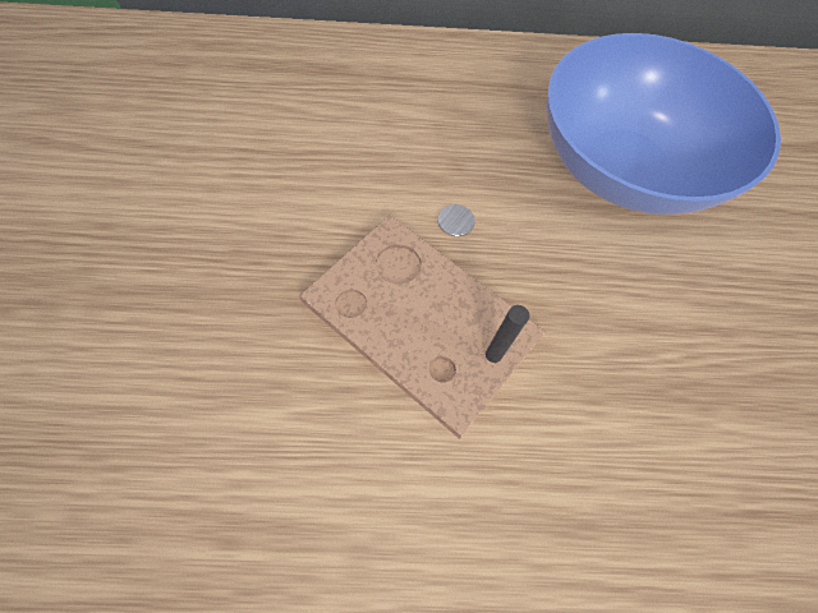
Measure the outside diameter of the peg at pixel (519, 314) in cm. 1.0
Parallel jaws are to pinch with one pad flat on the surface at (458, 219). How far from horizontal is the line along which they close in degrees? 90
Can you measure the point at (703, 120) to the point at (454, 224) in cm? 20.3
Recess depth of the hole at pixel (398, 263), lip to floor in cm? 0.4
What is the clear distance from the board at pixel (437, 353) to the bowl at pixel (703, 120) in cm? 9.2
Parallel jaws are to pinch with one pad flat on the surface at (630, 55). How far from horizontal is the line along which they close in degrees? 21
